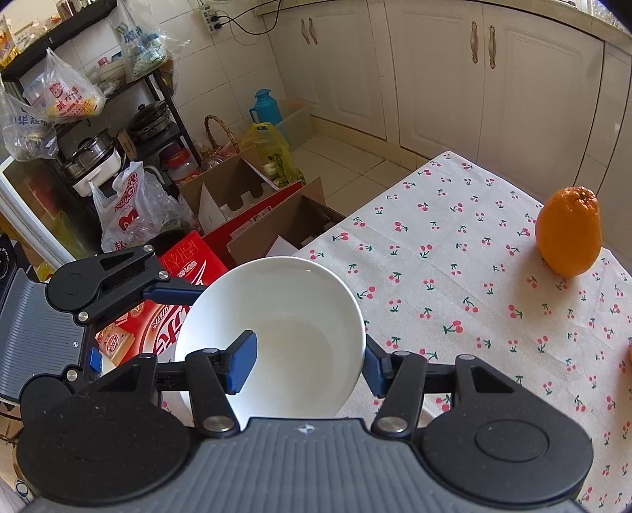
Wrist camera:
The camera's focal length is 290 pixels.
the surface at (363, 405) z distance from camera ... 214 mm
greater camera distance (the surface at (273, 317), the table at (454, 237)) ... the table at (454, 237)
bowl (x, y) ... (284, 328)
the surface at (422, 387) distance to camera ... 74 mm
